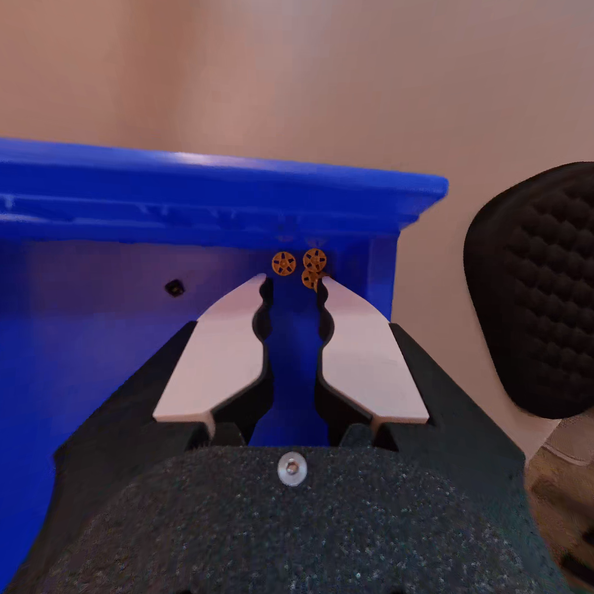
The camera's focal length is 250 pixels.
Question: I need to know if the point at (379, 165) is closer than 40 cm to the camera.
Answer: yes

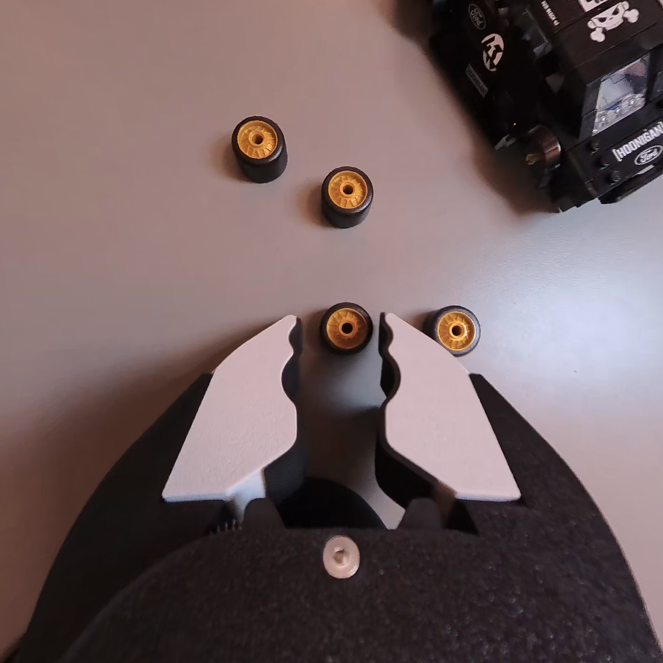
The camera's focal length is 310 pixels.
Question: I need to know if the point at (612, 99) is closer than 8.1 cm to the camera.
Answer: no

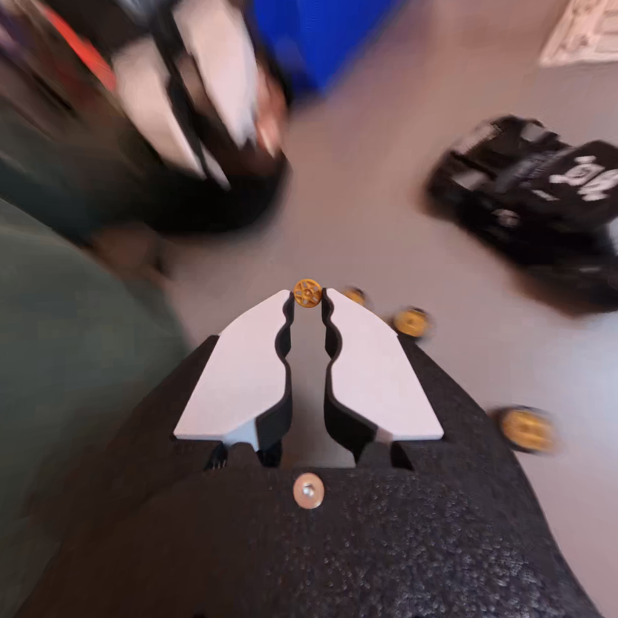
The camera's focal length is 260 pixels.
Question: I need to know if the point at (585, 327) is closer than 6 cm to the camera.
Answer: no

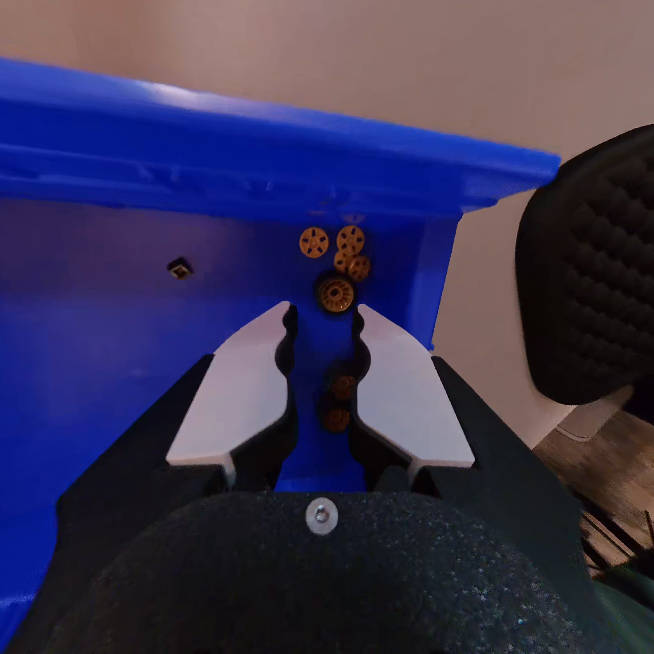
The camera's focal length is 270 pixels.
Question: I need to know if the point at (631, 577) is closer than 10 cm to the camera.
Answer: no

